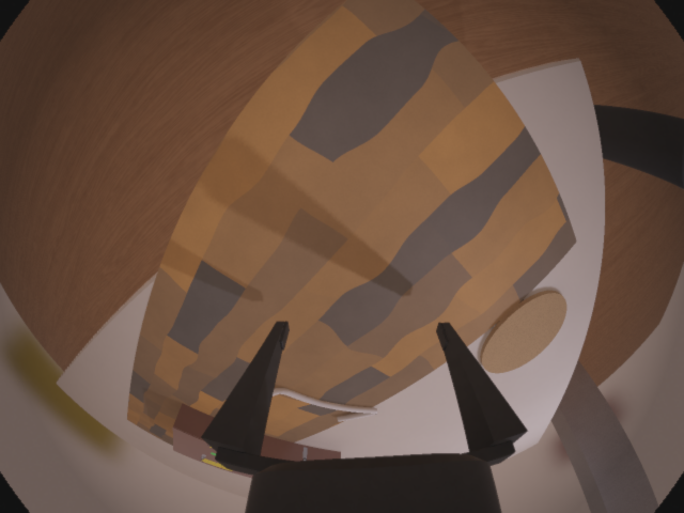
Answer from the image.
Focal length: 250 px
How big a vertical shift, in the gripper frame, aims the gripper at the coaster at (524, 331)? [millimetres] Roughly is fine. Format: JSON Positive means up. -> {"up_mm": -33}
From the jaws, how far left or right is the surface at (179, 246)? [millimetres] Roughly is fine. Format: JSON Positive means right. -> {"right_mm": -107}
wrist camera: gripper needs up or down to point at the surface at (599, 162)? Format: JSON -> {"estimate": "up"}
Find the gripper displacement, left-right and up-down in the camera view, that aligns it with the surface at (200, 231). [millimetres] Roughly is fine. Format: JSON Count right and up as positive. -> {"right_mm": -89, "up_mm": 52}
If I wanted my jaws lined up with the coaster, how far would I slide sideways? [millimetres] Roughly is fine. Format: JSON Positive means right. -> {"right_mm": 136}
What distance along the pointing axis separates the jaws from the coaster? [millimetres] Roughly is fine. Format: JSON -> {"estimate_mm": 18}
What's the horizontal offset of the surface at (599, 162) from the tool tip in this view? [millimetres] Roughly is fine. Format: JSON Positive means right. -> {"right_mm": 169}
